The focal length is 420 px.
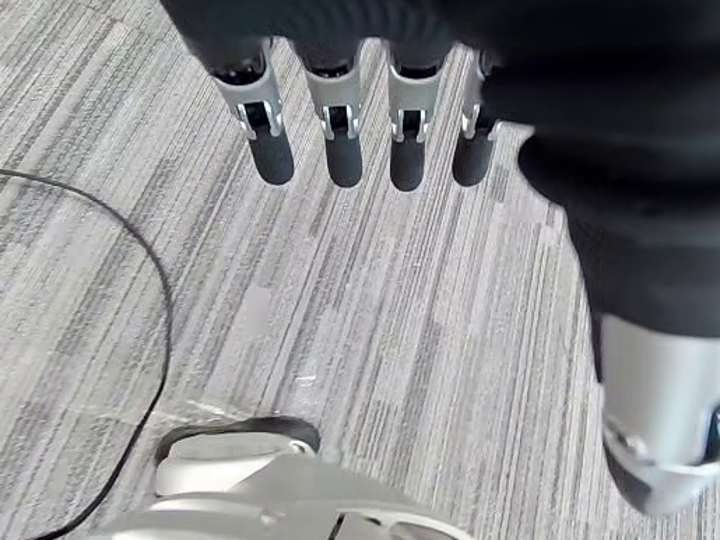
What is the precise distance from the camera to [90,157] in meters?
0.574

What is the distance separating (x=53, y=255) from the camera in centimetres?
53.7

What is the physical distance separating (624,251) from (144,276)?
1.931 feet

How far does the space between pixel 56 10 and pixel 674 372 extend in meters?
0.814

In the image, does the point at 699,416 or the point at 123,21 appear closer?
the point at 699,416

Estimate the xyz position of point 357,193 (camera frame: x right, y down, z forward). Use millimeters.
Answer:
(-4, -121, 660)

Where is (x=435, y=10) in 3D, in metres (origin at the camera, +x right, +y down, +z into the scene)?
(0.011, -0.037, 0.059)

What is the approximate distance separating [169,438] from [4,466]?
160mm

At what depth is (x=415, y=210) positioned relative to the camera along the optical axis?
684 millimetres

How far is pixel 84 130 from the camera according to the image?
1.899 ft

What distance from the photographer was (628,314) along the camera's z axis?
6.5 cm

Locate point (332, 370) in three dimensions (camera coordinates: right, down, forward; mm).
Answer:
(-37, 135, 587)

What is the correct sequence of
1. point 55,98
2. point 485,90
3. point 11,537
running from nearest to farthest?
point 485,90 < point 11,537 < point 55,98

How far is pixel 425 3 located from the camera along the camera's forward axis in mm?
58

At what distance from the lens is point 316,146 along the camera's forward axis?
2.163ft

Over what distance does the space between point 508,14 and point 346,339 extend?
56.8cm

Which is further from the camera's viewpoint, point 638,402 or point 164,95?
point 164,95

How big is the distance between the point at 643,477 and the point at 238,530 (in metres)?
0.147

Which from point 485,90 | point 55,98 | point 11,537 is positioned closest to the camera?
point 485,90

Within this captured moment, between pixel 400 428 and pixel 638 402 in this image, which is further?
pixel 400 428

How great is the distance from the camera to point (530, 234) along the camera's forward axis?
0.748 m

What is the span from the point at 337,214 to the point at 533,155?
590 mm

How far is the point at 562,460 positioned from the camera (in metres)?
0.662
